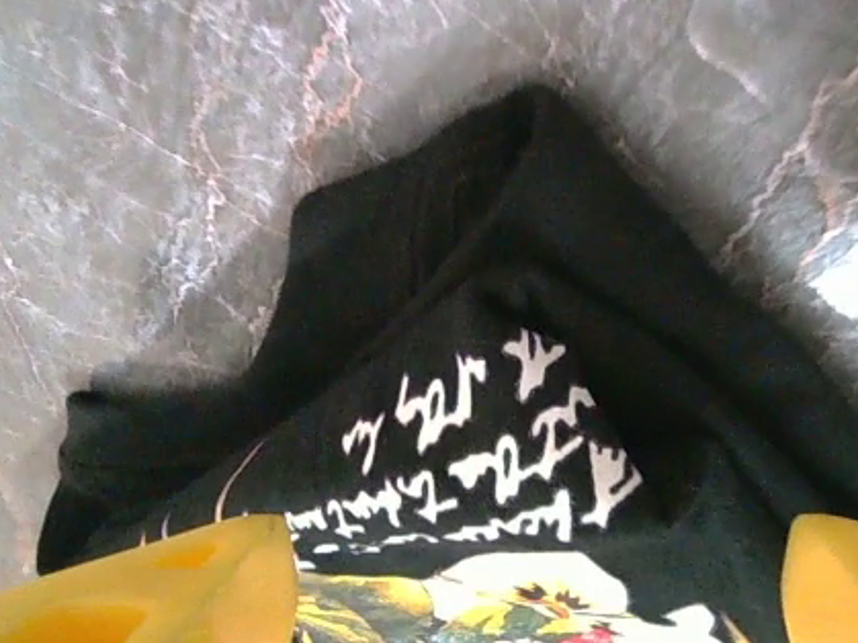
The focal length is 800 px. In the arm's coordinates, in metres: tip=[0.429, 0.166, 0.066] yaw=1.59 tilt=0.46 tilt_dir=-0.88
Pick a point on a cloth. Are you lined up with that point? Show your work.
Cloth: pixel (529, 381)
Going straight down, the gripper lands at: (552, 521)
Gap right in the picture ≈ -0.007 m
Gap up in the picture ≈ 0.013 m
Picture right, in the arm's axes = (cos(yaw), sin(yaw)) = (cos(1.59), sin(1.59)) = (-0.019, 1.000)
Picture up, in the arm's axes = (-sin(yaw), cos(yaw)) = (-1.000, -0.019)
Move = gap right × picture right + gap up × picture up = -0.007 × (-0.019, 1.000) + 0.013 × (-1.000, -0.019) = (-0.013, -0.007) m
Goal = tip + move = (0.429, 0.166) + (-0.013, -0.007) = (0.416, 0.159) m
Distance to move = √((-0.013)² + (-0.007)²) = 0.015 m
Lined up (within 0.02 m)? 0.015 < 0.02, so yes
